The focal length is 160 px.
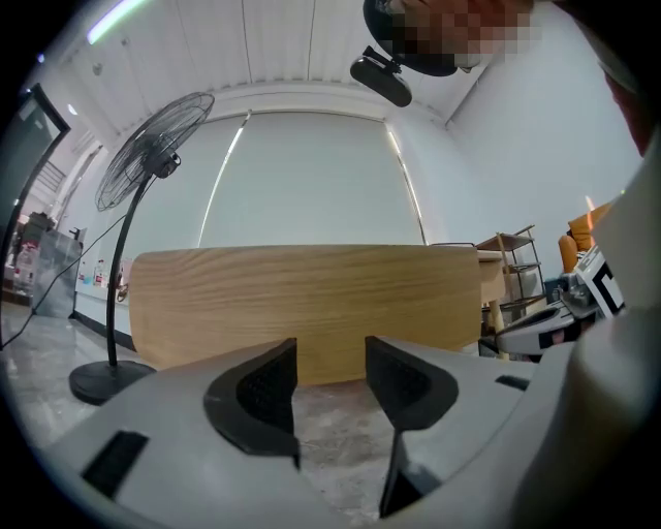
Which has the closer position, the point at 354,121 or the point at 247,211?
the point at 247,211

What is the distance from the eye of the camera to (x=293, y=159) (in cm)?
120.7

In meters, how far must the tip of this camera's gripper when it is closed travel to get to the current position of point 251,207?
1.190

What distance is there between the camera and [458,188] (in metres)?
1.158

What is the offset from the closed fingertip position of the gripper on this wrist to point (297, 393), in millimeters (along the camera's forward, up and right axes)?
(399, -464, -139)

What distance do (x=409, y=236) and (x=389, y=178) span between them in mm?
596

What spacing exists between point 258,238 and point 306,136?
46.38 inches

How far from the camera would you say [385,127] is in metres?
1.583

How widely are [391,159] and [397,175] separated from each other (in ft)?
0.760

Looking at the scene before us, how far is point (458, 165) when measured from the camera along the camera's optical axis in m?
1.296

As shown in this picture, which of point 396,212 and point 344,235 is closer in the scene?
point 344,235

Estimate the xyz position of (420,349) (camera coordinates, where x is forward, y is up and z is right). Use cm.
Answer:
(6.7, -4.4, 4.5)

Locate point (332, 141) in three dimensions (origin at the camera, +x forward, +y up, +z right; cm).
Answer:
(134.3, 122.9, 0.9)

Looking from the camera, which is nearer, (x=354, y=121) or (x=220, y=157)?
(x=220, y=157)

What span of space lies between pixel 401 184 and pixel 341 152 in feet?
2.104

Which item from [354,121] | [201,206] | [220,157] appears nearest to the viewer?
[201,206]

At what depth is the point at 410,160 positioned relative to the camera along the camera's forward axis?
4.316 ft

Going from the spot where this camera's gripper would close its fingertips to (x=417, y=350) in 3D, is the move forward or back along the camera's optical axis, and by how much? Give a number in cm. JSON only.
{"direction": "back", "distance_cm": 4.4}

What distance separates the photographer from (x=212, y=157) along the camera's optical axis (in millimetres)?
1135

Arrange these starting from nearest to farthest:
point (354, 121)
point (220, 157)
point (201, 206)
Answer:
1. point (201, 206)
2. point (220, 157)
3. point (354, 121)

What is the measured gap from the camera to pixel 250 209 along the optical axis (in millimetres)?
1031

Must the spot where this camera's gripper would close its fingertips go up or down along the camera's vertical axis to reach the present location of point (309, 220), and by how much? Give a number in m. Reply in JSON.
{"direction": "up", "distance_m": 0.349}

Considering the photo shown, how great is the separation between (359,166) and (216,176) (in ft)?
4.203

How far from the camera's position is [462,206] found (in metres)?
1.095

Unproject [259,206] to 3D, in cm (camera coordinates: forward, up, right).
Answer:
(104.6, 41.5, -51.9)

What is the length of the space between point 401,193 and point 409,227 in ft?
1.141

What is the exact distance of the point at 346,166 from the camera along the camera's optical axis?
1258mm
